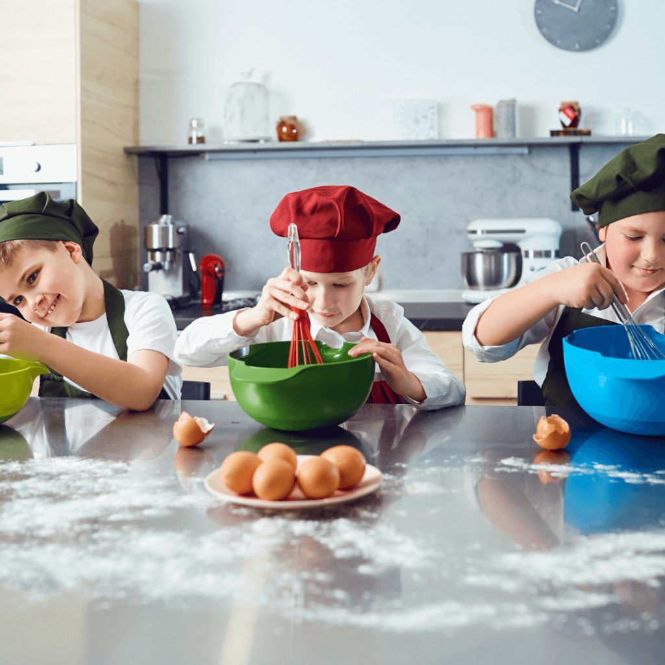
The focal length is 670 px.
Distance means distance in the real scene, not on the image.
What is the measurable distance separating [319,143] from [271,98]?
13.7 inches

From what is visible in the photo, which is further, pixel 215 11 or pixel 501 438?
pixel 215 11

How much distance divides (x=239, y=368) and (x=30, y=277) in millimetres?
624

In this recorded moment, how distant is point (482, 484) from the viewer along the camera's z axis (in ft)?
2.39

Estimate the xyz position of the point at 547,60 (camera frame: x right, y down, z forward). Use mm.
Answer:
(876, -1109, 2752)

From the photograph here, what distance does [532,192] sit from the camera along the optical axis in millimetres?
2824

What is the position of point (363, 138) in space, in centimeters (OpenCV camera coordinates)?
(13, -82, 287)

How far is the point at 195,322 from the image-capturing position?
1.27m

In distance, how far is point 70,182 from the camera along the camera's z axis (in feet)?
8.32

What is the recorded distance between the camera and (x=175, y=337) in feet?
4.41

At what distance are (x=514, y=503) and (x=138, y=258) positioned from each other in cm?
265

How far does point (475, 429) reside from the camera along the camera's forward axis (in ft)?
3.16

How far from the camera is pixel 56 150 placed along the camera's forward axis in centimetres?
253

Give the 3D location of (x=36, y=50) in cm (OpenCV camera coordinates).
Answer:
(-110, -105, 251)

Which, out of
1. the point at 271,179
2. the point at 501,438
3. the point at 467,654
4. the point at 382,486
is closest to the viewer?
the point at 467,654

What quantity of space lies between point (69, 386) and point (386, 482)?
2.88ft

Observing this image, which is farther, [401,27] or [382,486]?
[401,27]

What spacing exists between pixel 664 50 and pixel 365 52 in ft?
3.95

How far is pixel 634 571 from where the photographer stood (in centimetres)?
52

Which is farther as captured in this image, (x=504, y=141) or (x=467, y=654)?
(x=504, y=141)

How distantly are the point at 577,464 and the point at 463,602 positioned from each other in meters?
0.37

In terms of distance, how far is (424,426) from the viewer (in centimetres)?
99

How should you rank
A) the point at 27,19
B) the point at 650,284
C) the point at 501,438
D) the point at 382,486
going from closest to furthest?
the point at 382,486
the point at 501,438
the point at 650,284
the point at 27,19
